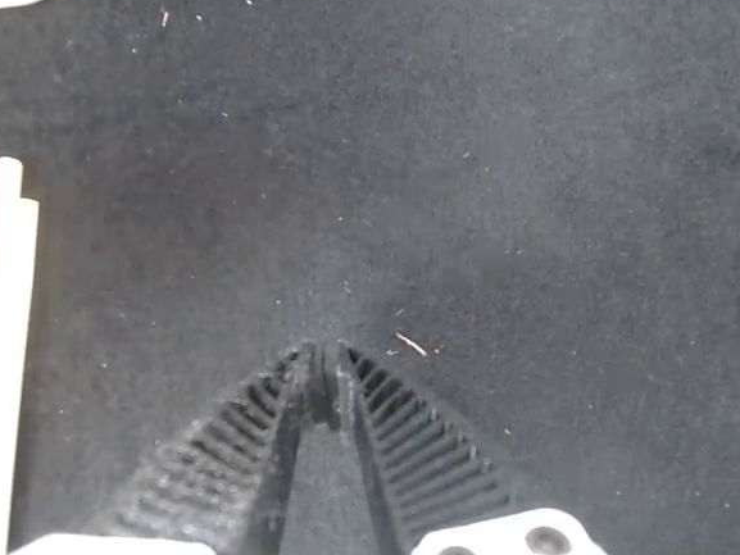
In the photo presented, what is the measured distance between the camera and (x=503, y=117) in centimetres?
14.9

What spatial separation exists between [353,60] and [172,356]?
8.9cm

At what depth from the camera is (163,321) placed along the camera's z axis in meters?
0.150

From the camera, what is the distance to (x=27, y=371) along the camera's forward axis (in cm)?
15.0

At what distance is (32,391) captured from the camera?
15.0cm

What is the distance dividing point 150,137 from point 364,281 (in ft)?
0.219

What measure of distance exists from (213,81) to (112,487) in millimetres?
107

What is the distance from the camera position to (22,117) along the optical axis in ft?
0.502

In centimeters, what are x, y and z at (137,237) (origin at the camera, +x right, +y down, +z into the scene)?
(-6.0, -1.0, 15.1)

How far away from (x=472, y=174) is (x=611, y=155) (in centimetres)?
3.5

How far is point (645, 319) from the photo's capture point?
0.478 ft

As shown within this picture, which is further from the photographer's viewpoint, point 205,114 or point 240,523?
point 205,114

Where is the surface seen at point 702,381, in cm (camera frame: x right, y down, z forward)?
(8.2, 2.6, 14.5)

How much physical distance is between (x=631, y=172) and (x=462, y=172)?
0.139ft

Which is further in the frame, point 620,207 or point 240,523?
point 620,207

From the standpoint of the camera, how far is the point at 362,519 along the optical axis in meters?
0.145

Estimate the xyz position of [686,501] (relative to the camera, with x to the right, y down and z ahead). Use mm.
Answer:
(78, 56, 144)

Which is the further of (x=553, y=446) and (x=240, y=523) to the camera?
(x=553, y=446)

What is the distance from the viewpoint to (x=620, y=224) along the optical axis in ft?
0.481

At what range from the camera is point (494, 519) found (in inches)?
3.35

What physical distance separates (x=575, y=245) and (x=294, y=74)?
84 mm
